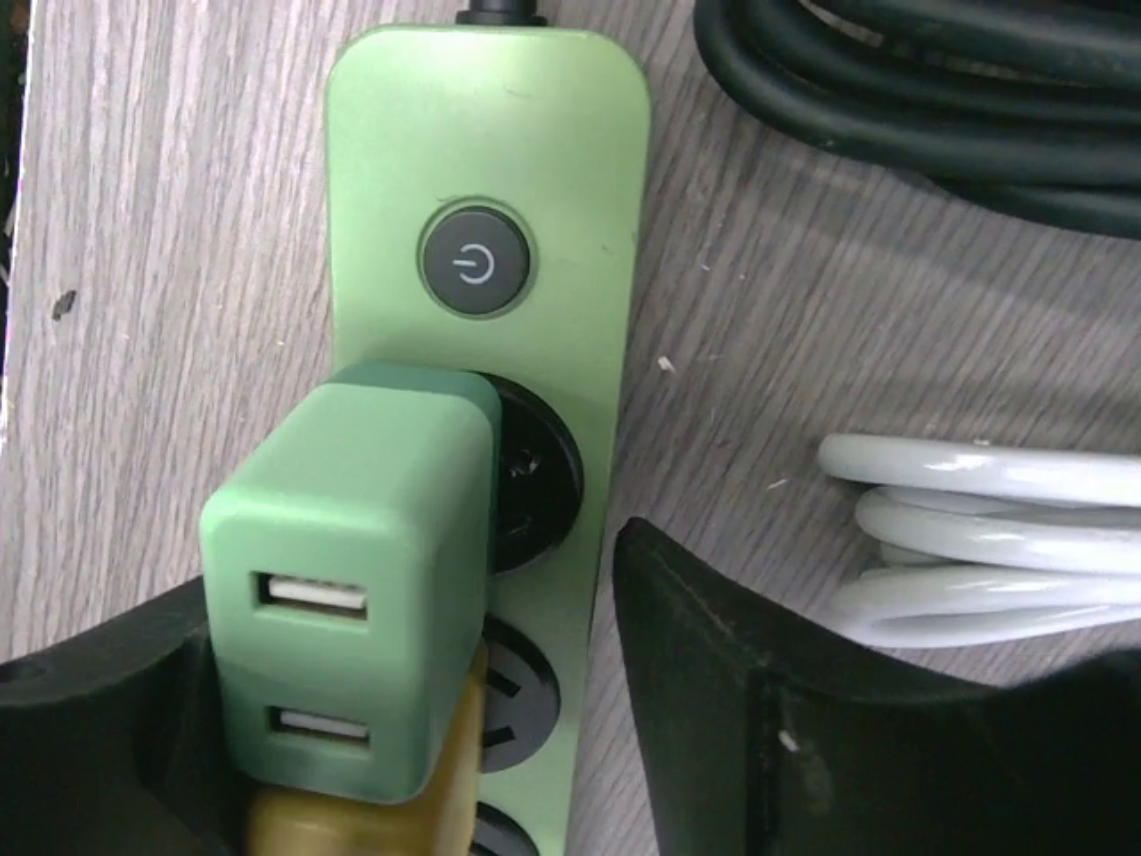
Estimate the black power button @ <475, 263>'s real width, not how big it looks in the image. [centimeters]
1.5cm
What distance separates the green plug @ <348, 518> from the camera?
(a) 21.8cm
(b) 7.9cm
(c) 11.0cm
(d) 15.5cm
b
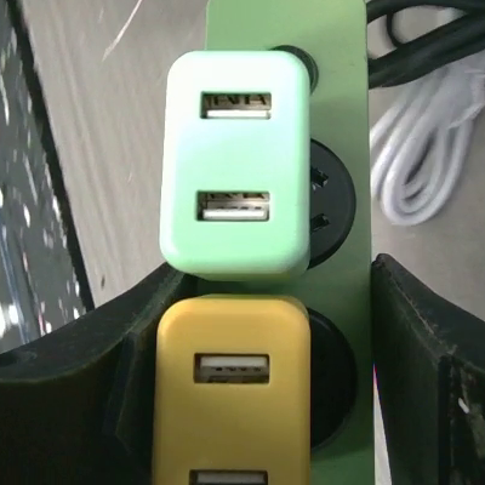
Estimate the light-green USB plug @ <237, 115>'s real width, not how big it looks in the image.
(a) 4.7cm
(b) 2.7cm
(c) 1.5cm
(d) 8.3cm
b
What distance separates the yellow USB plug @ <233, 338> from the camera?
(a) 17.6cm
(b) 8.9cm
b
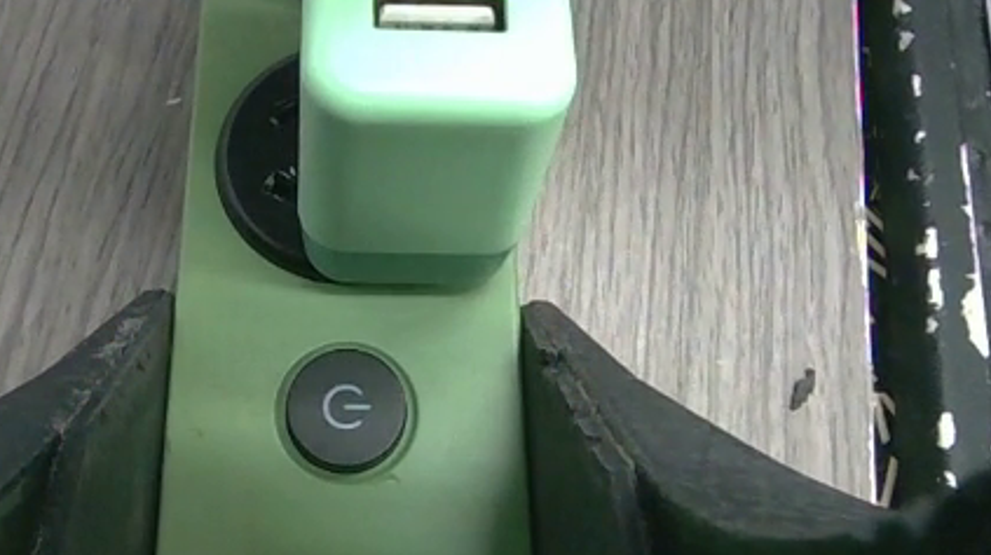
What distance separates the black power button @ <347, 392> from the camera?
(a) 7.3cm
(b) 2.5cm
(c) 12.4cm
(d) 4.2cm
c
